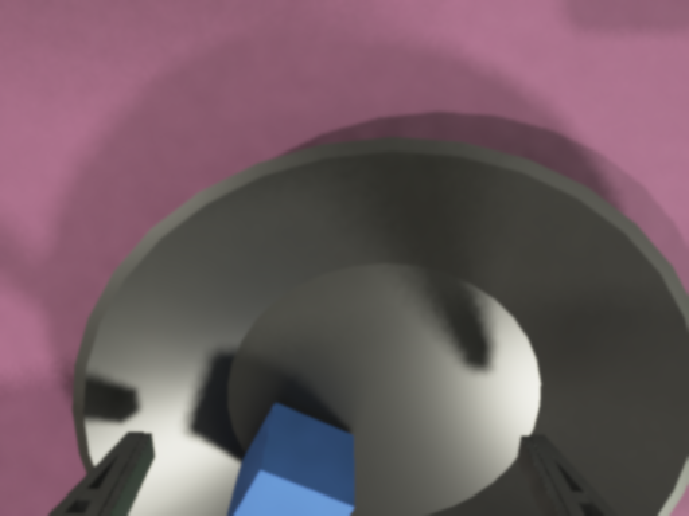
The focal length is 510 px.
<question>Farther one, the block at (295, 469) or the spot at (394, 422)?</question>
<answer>Between the block at (295, 469) and the spot at (394, 422), the object deeper in the scene is the spot at (394, 422).</answer>
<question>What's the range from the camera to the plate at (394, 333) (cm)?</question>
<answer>Measured from the camera, the plate at (394, 333) is 14.6 centimetres away.</answer>
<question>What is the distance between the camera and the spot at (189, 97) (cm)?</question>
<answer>The spot at (189, 97) appears at a camera distance of 12.7 centimetres.</answer>
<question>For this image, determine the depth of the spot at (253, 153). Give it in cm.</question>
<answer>The spot at (253, 153) is at a depth of 13.2 centimetres.</answer>
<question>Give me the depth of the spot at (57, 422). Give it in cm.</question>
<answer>The distance between the lens and the spot at (57, 422) is 16.5 centimetres.</answer>
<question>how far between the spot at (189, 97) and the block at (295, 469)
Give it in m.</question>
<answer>The 3D distance between the spot at (189, 97) and the block at (295, 469) comes to 0.101 metres.</answer>
